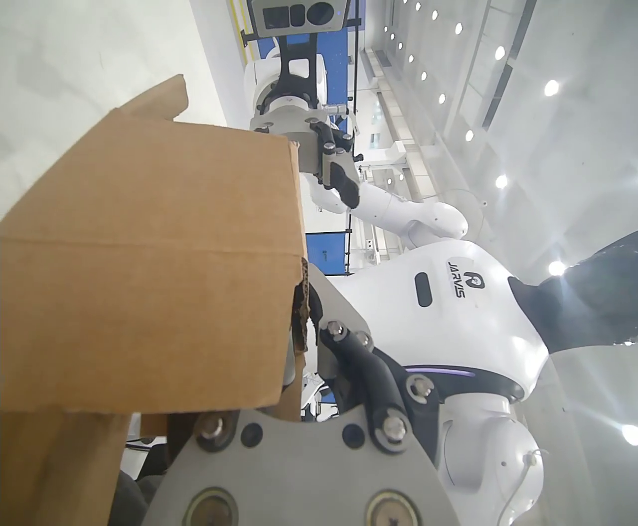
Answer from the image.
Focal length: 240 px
| nearer the camera, the carton at pixel column 150, row 258 or the point at column 465, row 48 | The carton at pixel column 150, row 258. |
| depth reading for the point at column 158, row 27 | 363 mm. |
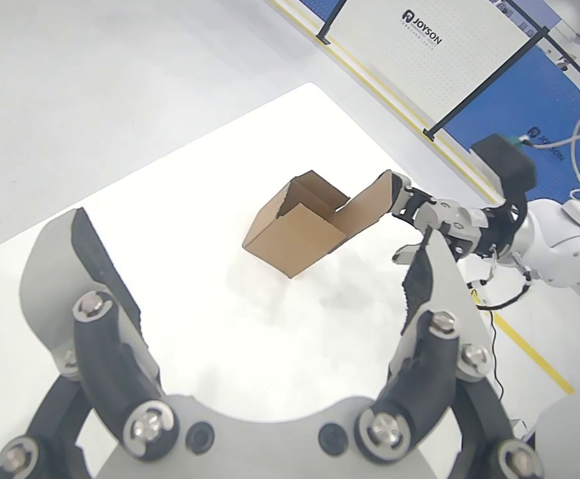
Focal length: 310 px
| nearer the camera, the point at column 506, row 348 or the point at column 549, row 215 | The point at column 549, row 215. |
| depth reading for the carton at pixel column 297, row 233 | 377 mm. |
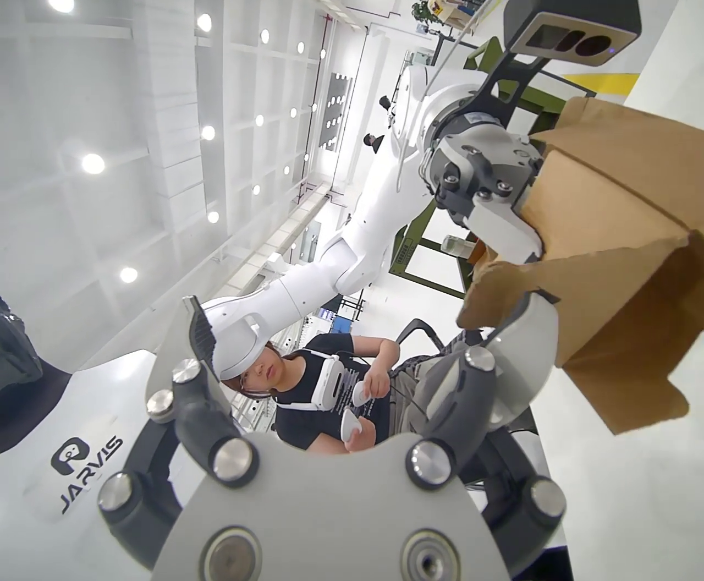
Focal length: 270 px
| nearer the camera, the point at column 87, row 355 or the carton at pixel column 606, row 231 | The carton at pixel column 606, row 231. |
| depth reading for the point at column 105, row 215 | 3451 mm. |
